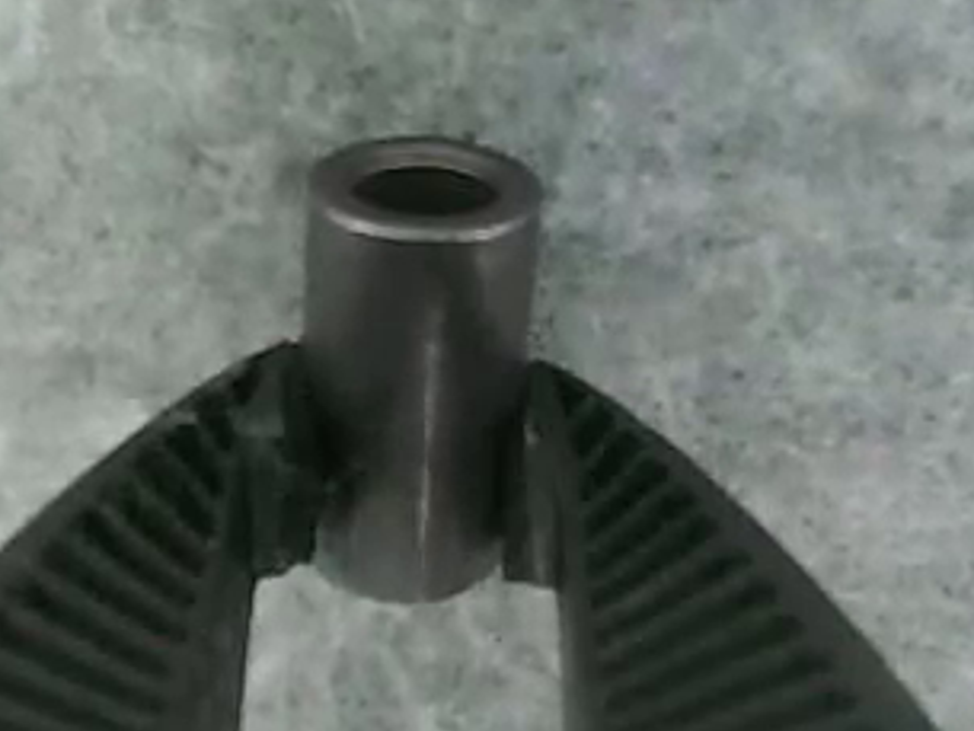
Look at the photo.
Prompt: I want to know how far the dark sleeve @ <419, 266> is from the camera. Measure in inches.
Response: The depth is 4.4 in.

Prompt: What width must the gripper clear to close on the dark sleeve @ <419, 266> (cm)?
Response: 1.7 cm or so.

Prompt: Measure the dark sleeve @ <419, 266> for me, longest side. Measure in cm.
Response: My estimate is 4.1 cm.

